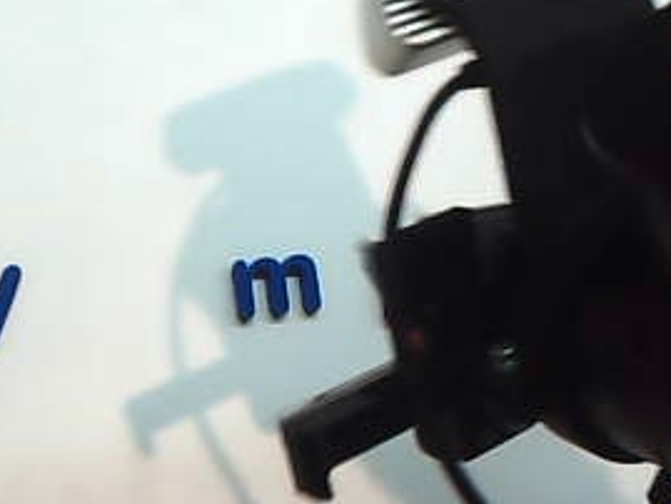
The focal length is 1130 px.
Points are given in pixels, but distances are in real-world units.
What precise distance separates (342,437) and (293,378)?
0.190 meters

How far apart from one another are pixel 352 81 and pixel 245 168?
0.063 m

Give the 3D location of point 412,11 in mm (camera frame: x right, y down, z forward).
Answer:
(17, -53, 245)

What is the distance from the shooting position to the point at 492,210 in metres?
0.281

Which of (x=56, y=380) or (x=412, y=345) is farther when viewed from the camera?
(x=56, y=380)

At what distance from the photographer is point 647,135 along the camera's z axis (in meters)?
0.173

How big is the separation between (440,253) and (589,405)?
0.159 feet

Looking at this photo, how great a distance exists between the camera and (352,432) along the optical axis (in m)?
0.253

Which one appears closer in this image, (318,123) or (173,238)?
(173,238)

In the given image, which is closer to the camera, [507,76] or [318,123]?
[507,76]

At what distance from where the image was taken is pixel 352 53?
482 mm

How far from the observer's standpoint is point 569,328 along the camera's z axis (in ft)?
0.843

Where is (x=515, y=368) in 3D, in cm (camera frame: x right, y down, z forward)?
(4.2, 2.7, 27.0)

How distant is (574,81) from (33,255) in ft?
0.809

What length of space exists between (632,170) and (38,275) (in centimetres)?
29.8

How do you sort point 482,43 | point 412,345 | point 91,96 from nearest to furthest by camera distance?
point 482,43 < point 412,345 < point 91,96

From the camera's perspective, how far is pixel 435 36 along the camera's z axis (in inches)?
9.71

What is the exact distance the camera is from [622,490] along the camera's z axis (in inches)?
18.31

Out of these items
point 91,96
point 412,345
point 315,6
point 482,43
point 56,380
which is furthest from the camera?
point 315,6

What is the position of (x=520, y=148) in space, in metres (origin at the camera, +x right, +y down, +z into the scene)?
(0.041, -0.023, 0.253)

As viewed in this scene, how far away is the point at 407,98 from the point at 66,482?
208mm

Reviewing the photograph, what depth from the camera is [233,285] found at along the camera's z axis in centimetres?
44.2

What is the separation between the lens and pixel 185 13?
466 millimetres
